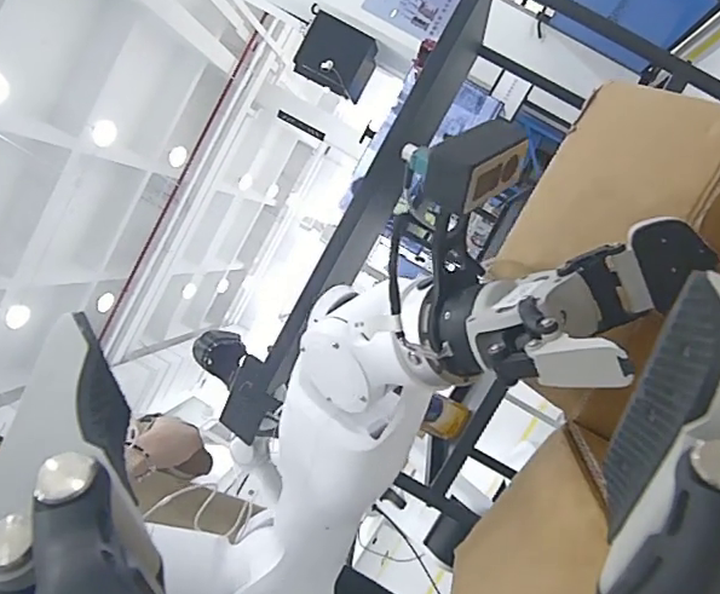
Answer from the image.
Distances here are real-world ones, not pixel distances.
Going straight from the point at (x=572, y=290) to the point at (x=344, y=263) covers twenty-five inches.
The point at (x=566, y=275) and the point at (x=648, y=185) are four inches apart.
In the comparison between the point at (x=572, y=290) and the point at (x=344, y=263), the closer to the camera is the point at (x=572, y=290).
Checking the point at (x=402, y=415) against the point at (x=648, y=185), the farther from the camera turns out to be the point at (x=402, y=415).
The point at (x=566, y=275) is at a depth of thirteen inches.
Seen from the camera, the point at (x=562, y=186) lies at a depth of sixteen inches.
